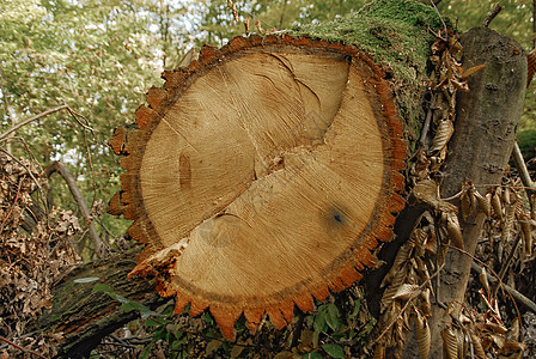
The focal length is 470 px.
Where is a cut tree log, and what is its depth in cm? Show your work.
Pixel: (261, 176)
Opposite edges: (158, 288), (371, 61)
Size in the image = sqrt((371 - 158)**2 + (288 - 61)**2) = 311 px
Real size ~ 59.6 cm
Depth = focal length * real size / size in the image = 470 * 59.6 / 311 = 90.1 cm
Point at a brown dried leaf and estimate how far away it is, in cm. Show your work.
Pixel: (527, 233)
Opposite edges: (524, 212), (528, 256)
Size in the image = sqrt((528 - 524)**2 + (256 - 212)**2) = 44 px
Real size ~ 9.4 cm
Depth = focal length * real size / size in the image = 470 * 9.4 / 44 = 100.4 cm
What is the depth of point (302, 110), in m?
0.921
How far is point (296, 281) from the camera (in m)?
0.885
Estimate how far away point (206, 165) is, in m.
0.927
